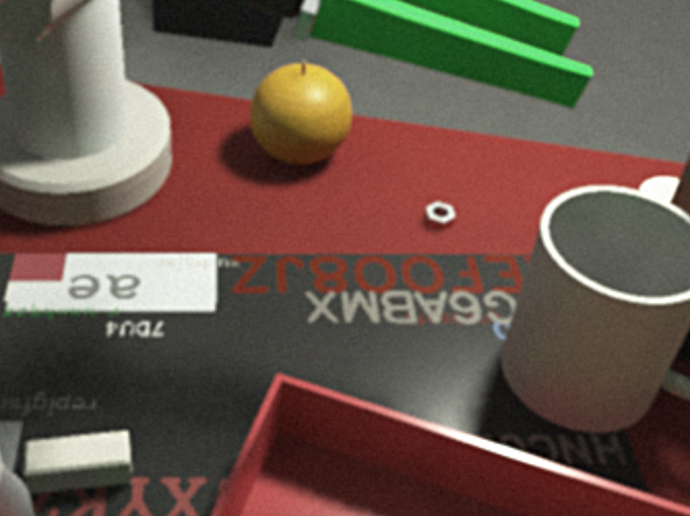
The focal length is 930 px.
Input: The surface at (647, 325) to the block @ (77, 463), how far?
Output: 26.9 cm
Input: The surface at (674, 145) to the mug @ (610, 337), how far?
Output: 169.3 cm
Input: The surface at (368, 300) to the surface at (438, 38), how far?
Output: 21.4 cm
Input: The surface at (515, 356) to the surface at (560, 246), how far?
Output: 6.2 cm
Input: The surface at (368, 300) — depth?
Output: 55.0 cm
